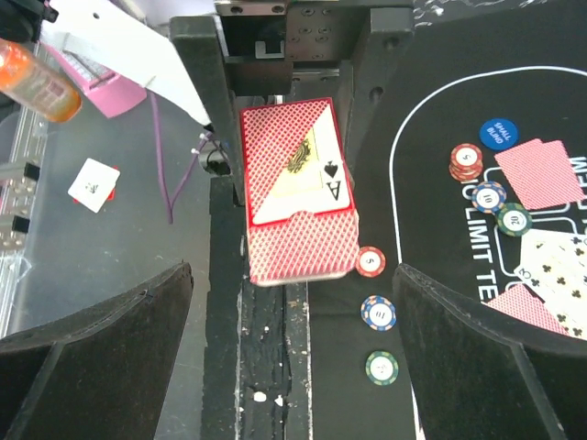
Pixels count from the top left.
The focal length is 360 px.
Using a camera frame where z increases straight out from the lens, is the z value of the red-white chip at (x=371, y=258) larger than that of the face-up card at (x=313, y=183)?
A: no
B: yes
B
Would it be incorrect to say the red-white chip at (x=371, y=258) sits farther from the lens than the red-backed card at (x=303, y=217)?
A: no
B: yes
A
